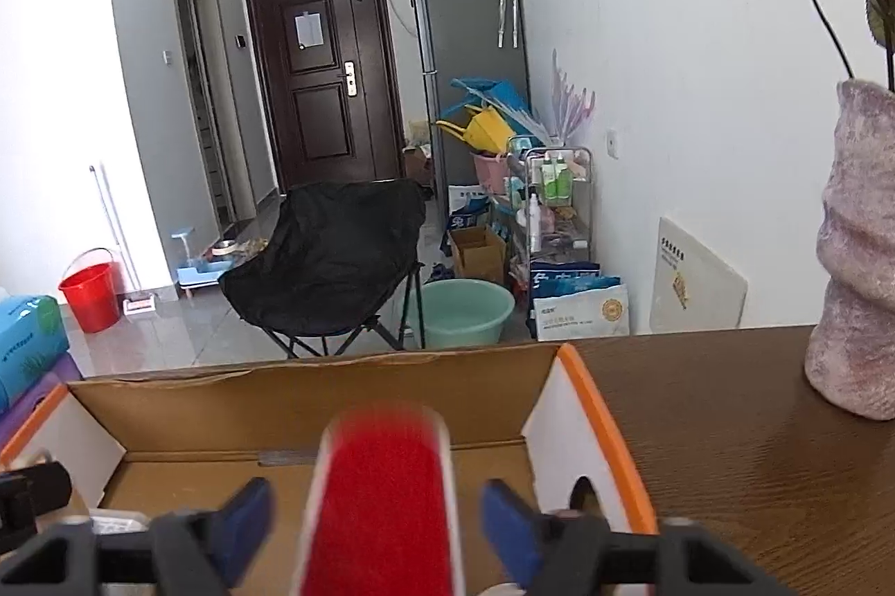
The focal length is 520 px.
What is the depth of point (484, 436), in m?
0.301
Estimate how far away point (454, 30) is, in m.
2.205
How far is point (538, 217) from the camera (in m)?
1.660
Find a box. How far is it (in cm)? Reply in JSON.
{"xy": [479, 249], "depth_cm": 192.6}
